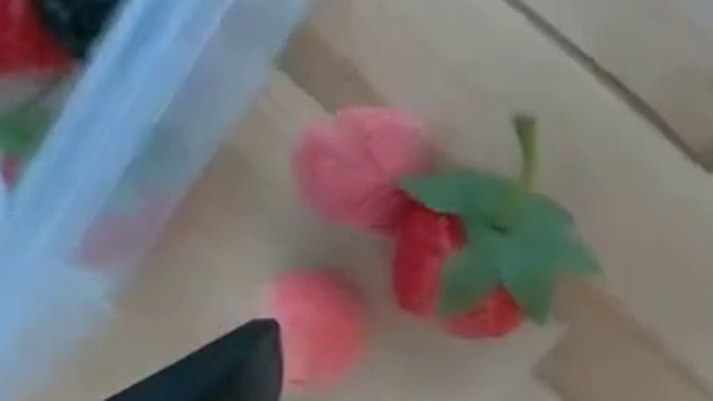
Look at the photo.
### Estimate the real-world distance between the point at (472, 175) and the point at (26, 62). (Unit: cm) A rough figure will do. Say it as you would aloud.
Ten centimetres

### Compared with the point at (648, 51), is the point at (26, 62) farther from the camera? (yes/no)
Yes

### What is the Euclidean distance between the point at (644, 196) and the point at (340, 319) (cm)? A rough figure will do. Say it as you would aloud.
Seven centimetres

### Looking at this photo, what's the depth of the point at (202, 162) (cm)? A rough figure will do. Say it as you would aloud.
Seventeen centimetres

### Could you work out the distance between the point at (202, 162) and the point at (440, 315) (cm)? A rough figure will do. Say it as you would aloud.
Seven centimetres

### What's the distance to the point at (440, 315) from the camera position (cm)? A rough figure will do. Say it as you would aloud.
Thirteen centimetres

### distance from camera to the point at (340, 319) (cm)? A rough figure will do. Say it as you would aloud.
Fifteen centimetres

